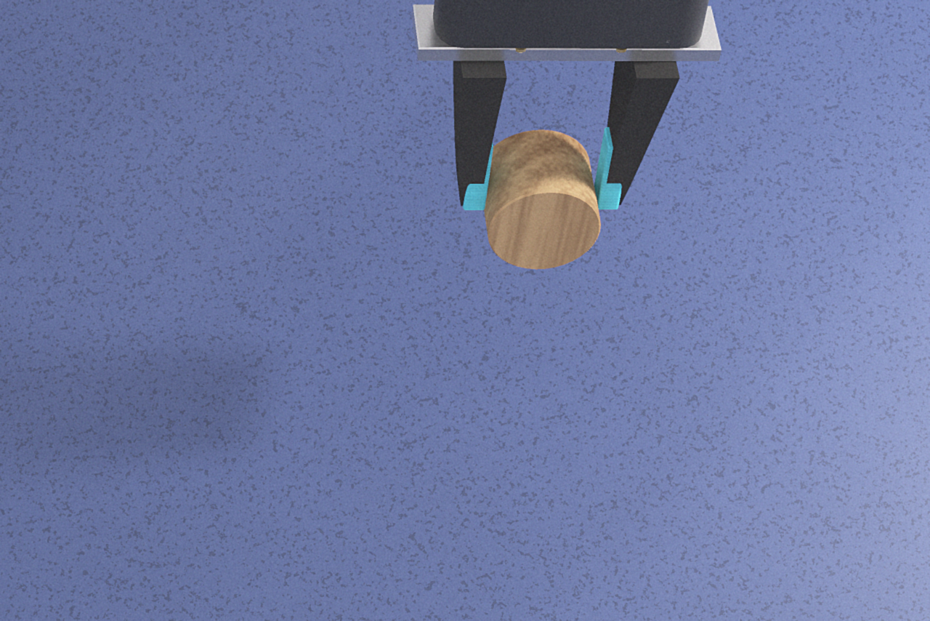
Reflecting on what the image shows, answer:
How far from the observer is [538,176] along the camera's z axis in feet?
3.015

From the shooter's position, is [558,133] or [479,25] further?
[558,133]

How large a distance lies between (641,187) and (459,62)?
21.0 centimetres

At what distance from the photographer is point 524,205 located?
918 millimetres

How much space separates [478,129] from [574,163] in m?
0.050

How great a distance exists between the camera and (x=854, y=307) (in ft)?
3.424

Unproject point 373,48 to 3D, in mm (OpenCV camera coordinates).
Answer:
(-39, -110, 1100)

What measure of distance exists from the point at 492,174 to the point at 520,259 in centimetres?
3.3

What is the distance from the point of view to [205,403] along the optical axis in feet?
3.334

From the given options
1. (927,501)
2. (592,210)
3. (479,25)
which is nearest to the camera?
(479,25)

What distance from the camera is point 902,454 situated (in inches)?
39.83

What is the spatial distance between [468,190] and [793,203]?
195mm

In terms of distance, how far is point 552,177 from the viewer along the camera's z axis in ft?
3.015

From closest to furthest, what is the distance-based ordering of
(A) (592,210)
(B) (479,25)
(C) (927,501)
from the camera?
(B) (479,25)
(A) (592,210)
(C) (927,501)

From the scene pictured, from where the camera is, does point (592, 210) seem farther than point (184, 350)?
No

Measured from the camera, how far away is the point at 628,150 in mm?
913

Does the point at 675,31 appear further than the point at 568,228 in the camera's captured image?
No

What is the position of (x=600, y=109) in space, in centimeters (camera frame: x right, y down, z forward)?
(5.6, -8.4, 108.8)

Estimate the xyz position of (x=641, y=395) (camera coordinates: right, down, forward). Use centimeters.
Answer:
(6.9, 3.3, 102.2)

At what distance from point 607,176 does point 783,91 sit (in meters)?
0.192

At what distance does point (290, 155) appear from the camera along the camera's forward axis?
1073mm

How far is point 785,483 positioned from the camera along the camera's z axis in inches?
39.55
